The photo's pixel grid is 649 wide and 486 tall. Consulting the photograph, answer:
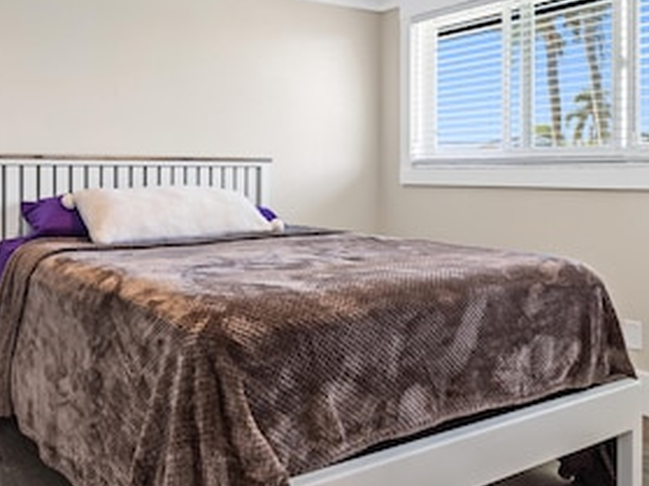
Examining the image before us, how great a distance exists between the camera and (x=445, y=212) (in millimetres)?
4191

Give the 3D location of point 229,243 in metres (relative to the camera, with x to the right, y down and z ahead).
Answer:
(-0.41, -0.01, 2.89)

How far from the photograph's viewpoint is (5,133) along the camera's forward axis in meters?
3.08

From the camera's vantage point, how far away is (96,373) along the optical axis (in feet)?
5.90

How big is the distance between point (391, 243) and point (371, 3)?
7.09 ft

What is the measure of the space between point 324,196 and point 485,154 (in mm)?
982

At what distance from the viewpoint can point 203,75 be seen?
12.2 feet

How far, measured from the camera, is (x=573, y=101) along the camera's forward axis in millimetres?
3577

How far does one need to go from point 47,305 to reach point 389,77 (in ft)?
9.67

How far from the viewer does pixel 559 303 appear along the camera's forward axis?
2228 millimetres

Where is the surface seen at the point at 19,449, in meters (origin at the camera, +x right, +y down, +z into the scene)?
(-1.18, 0.79, 2.66)

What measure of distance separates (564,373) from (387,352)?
2.35ft

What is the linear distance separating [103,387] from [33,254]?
97 cm

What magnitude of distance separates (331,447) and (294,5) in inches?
121

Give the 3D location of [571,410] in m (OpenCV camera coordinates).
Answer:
(0.70, 0.47, 2.19)

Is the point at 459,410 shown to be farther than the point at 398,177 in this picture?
No

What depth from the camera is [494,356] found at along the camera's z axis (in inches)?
79.9

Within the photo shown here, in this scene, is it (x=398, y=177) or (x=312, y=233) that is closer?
(x=312, y=233)

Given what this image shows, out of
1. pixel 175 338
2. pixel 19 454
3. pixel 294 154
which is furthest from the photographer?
pixel 294 154

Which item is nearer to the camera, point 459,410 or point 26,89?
point 459,410

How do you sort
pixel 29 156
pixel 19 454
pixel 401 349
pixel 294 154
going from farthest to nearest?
pixel 294 154 > pixel 29 156 > pixel 19 454 > pixel 401 349

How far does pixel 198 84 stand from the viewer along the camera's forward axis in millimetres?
3710

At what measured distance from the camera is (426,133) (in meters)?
4.37
